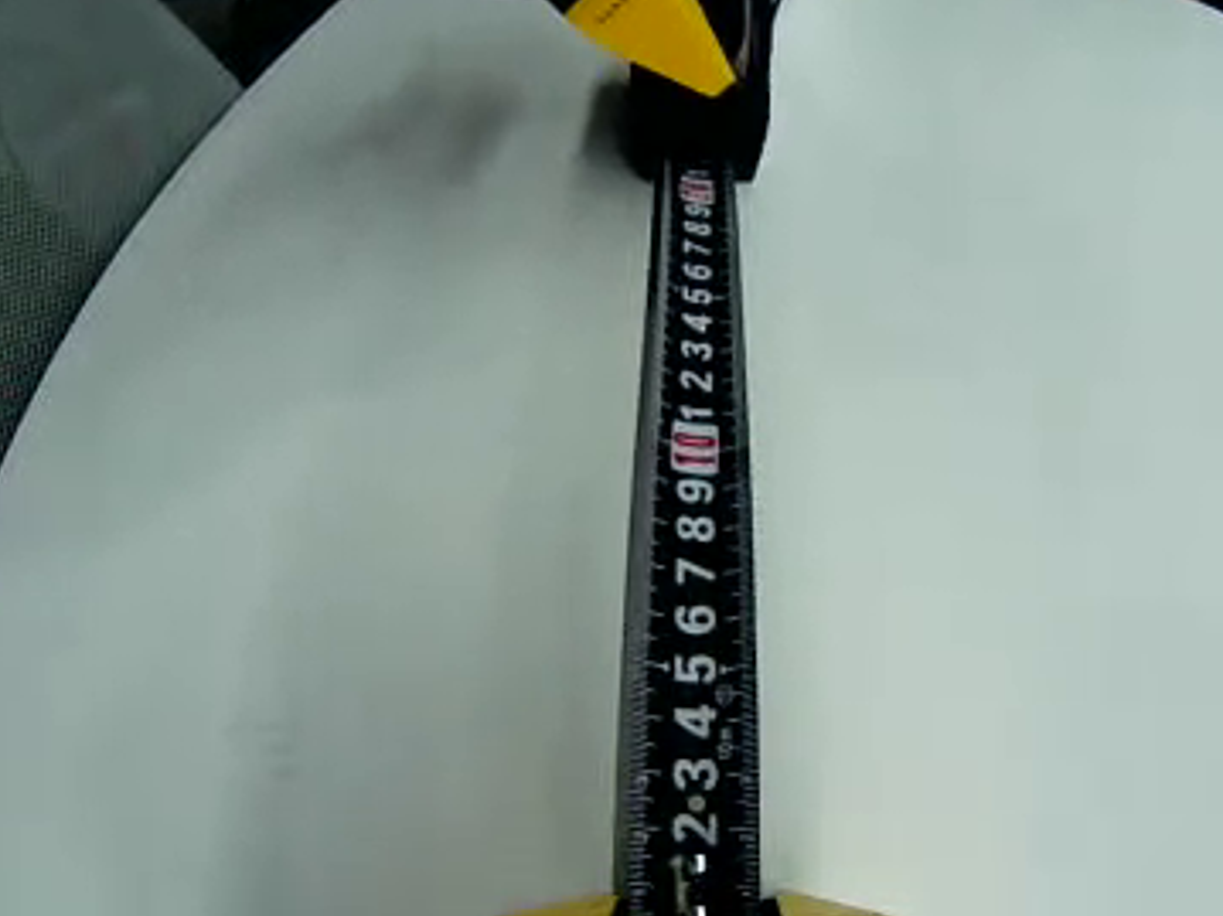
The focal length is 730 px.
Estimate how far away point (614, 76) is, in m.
0.257
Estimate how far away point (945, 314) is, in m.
0.189
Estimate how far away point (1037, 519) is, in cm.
16.0
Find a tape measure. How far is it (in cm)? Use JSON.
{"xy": [693, 880], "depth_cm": 11.2}
